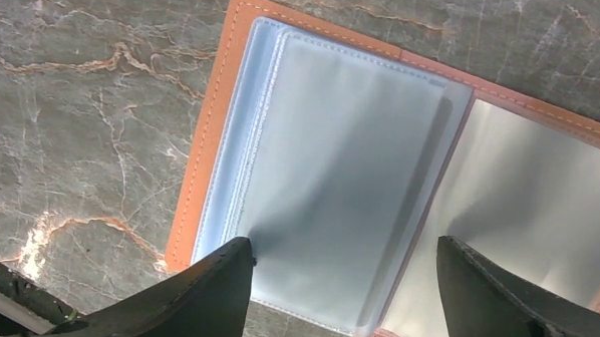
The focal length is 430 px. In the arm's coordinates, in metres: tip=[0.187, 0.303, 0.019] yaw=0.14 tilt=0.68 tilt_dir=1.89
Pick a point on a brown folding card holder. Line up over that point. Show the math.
Brown folding card holder: pixel (366, 151)
Where the gripper would land: (347, 240)
Gap right in the image ≈ 0.007 m
Gap up in the image ≈ 0.032 m
Image right, in the arm's axes = (cos(yaw), sin(yaw)) = (cos(0.14), sin(0.14)) = (0.990, 0.140)
Image up, in the arm's axes = (-sin(yaw), cos(yaw)) = (-0.140, 0.990)
Move = gap right × image right + gap up × image up = 0.007 × (0.990, 0.140) + 0.032 × (-0.140, 0.990) = (0.002, 0.033) m
Target = tip + move = (0.187, 0.303) + (0.002, 0.033) = (0.189, 0.336) m
Distance to move = √(0.002² + 0.033²) = 0.033 m
Lined up before moving (within 0.02 m)? 0.033 ≥ 0.02, so no
